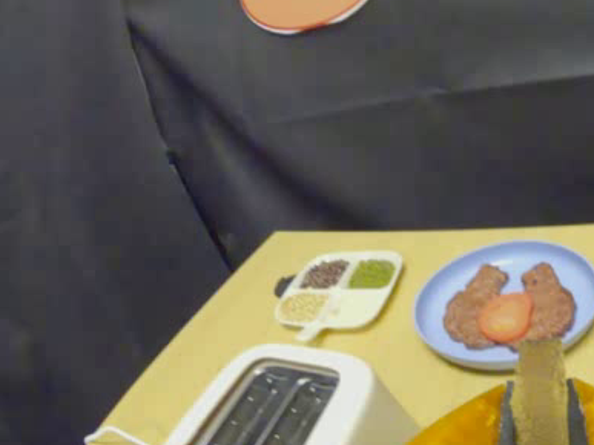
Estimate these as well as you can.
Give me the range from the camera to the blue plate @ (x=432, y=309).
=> About 55.9 cm.
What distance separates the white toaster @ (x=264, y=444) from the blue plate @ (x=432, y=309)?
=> About 33.7 cm.
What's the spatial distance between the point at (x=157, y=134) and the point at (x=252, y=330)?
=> 57.2 cm
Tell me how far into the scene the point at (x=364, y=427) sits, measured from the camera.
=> Around 27.1 cm.
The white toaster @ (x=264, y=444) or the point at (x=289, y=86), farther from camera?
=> The point at (x=289, y=86) is further.
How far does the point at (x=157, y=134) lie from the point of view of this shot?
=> The depth is 104.9 cm.
